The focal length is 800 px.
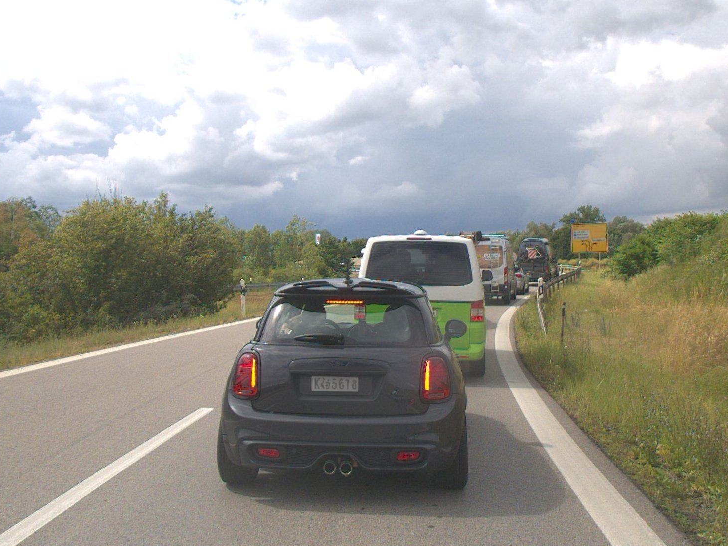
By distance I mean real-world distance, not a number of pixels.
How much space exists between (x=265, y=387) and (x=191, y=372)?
675 cm

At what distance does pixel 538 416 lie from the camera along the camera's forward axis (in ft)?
27.6

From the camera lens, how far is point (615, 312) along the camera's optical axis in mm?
22329

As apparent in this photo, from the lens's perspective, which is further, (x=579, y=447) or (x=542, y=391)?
(x=542, y=391)

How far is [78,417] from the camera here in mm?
8273

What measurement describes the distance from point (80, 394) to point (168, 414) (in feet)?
6.20

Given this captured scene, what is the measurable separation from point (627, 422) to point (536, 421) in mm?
946

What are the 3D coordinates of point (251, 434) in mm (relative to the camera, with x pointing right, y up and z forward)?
(-751, -1029, 5363)

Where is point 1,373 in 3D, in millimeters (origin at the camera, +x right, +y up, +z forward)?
(-5120, -1357, 11407)

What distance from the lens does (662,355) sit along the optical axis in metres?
14.6

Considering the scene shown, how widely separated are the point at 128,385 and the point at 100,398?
1033mm

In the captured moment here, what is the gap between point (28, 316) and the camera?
22801 millimetres

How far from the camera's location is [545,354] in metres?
13.1

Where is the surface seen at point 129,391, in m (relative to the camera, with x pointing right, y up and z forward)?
(-2.88, -1.39, 9.93)

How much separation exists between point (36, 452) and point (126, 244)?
22.1 m

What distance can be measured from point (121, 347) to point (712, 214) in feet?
185

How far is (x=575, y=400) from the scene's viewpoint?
9.29m

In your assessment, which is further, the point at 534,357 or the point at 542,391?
the point at 534,357

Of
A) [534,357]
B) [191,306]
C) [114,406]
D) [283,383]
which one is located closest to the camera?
[283,383]

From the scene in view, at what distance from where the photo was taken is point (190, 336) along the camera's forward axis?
17.7 metres

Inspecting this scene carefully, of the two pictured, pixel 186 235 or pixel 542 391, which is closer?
pixel 542 391

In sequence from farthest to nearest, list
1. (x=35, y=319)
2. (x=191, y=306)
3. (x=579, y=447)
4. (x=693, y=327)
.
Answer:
(x=191, y=306) > (x=35, y=319) > (x=693, y=327) > (x=579, y=447)

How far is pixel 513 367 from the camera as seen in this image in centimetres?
1232
